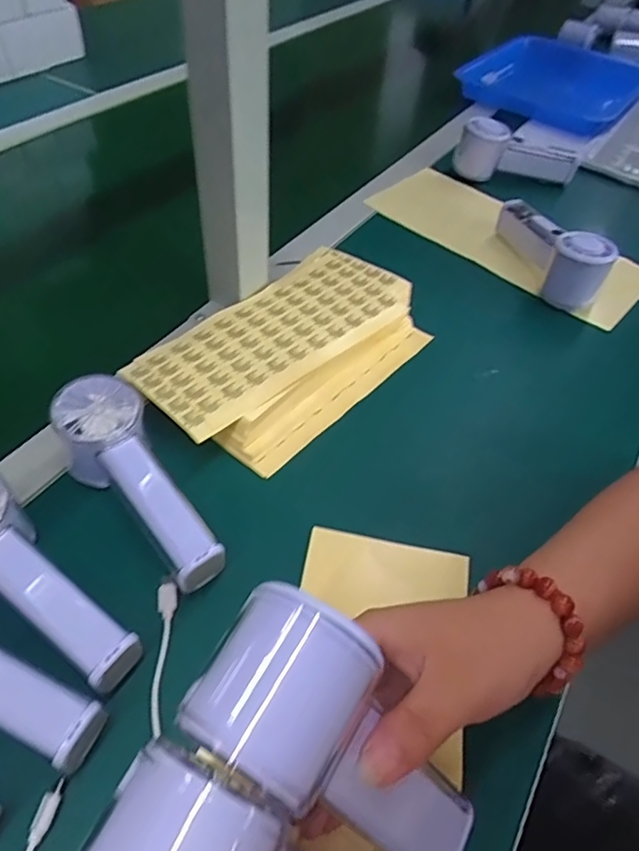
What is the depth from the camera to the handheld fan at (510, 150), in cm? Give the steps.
Opposite edges: (454, 148), (580, 162)
True size across the view ≈ 16.1 cm
Size in the image = √((580 − 454)² + (162 − 148)²) = 127 px
Focal length ≈ 560 px
Depth = focal length × true size ÷ size in the image = 560 × 16.1 ÷ 127 = 71.0 cm
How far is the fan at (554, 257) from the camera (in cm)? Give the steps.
Opposite edges: (496, 224), (609, 274)
True size across the view ≈ 13.0 cm
Size in the image = √((609 − 496)² + (274 − 224)²) = 124 px
Depth = focal length × true size ÷ size in the image = 560 × 13.0 ÷ 124 = 58.7 cm
